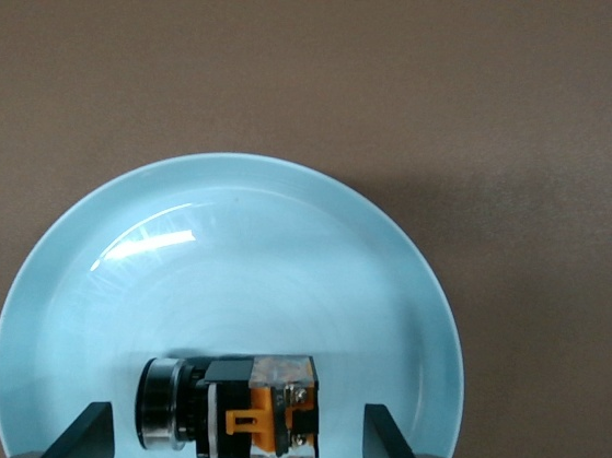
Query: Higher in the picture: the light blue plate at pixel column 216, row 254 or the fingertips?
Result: The light blue plate at pixel column 216, row 254
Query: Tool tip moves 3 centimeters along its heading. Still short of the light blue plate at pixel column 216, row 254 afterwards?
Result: No
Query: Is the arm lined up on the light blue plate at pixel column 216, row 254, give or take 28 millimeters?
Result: No
